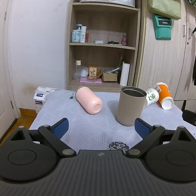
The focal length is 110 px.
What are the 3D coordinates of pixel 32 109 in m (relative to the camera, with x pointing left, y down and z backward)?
(0.885, 0.166, -1.325)

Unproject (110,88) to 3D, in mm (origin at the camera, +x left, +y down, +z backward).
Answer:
(-96, -73, -840)

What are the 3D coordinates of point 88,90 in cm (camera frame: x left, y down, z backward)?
(3.4, -2.6, -40.1)

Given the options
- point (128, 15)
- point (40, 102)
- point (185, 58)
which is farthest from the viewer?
point (40, 102)

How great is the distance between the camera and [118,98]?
0.49 meters

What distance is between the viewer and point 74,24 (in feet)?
2.40

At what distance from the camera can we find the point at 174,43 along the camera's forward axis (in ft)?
2.03

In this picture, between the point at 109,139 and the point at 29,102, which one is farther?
the point at 29,102

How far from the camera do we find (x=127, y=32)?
2.844 ft

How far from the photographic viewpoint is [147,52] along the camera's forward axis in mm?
660

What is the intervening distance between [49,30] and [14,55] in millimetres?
532

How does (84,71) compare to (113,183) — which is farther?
(84,71)

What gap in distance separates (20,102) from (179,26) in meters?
1.92

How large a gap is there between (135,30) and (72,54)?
51.5 cm

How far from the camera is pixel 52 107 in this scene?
0.38m

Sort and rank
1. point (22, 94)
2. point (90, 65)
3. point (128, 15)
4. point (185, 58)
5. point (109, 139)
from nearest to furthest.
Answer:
point (109, 139), point (185, 58), point (128, 15), point (90, 65), point (22, 94)

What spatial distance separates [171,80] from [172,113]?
0.48 m

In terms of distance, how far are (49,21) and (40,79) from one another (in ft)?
2.14

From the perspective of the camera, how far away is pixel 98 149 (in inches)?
9.65

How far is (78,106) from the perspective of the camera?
40.5 centimetres

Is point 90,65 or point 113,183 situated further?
point 90,65

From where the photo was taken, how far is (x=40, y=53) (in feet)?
3.34

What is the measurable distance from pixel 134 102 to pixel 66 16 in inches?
42.06
